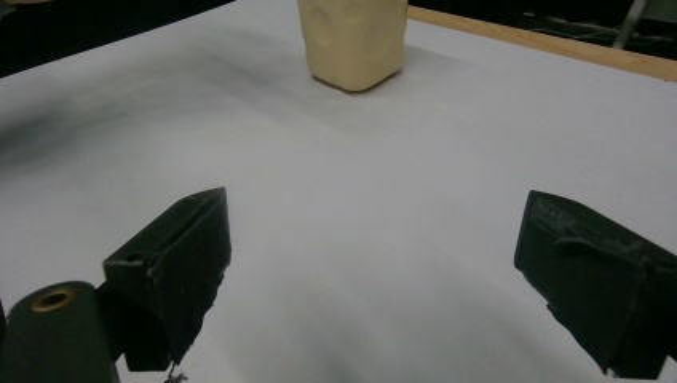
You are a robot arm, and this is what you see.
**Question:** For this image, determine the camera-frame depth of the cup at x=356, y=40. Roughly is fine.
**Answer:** 298 millimetres

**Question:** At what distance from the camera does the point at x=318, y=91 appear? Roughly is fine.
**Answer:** 352 millimetres

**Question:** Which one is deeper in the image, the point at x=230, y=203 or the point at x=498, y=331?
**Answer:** the point at x=230, y=203

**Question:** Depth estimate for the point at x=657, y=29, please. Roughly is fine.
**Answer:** 1555 millimetres

